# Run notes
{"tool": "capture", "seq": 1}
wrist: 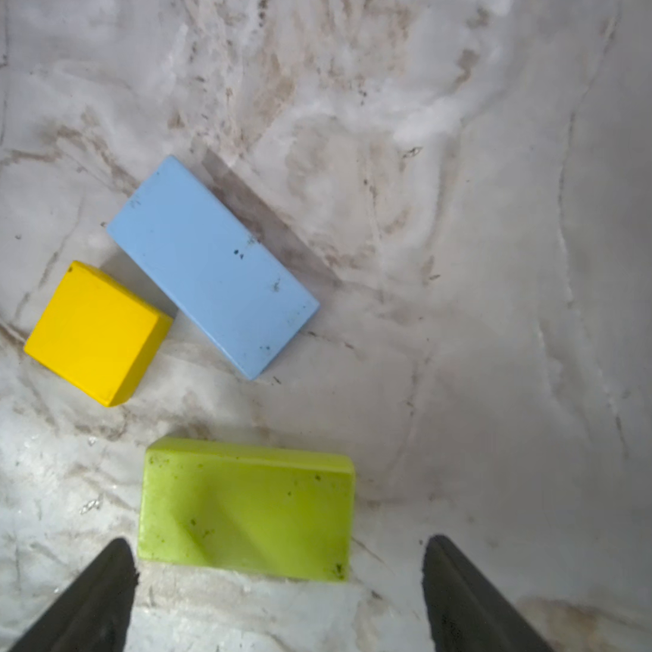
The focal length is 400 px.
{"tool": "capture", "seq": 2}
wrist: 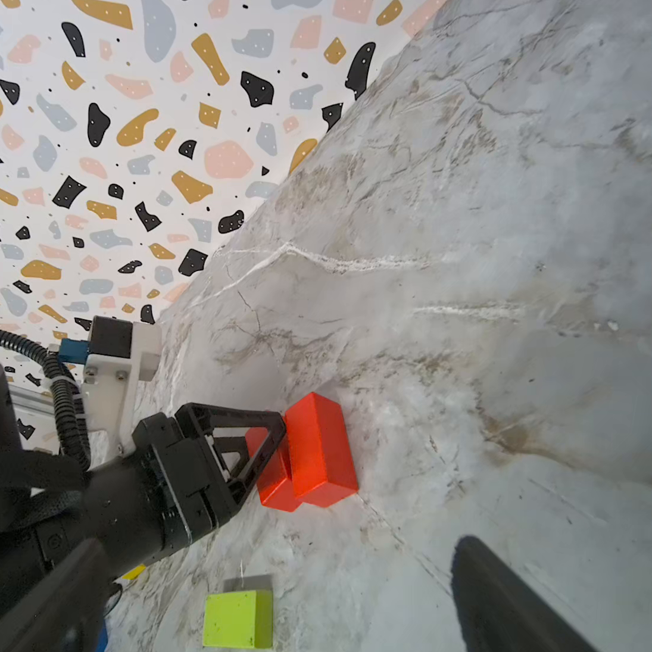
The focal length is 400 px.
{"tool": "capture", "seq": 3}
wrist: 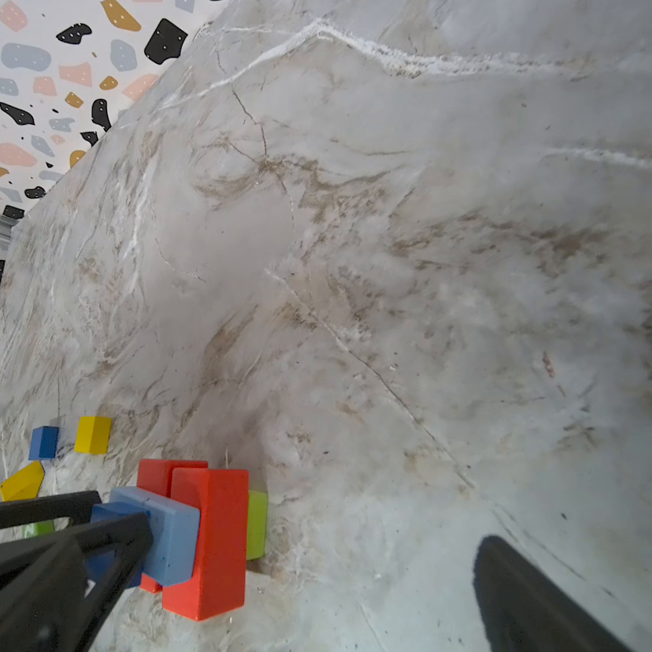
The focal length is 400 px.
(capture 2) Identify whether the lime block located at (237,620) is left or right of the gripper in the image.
left
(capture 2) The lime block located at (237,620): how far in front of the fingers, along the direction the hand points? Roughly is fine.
~96 millimeters
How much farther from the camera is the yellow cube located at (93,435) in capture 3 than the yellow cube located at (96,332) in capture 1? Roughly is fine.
224 millimeters
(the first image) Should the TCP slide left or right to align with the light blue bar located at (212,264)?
left
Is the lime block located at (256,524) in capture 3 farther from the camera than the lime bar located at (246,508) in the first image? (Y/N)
Y
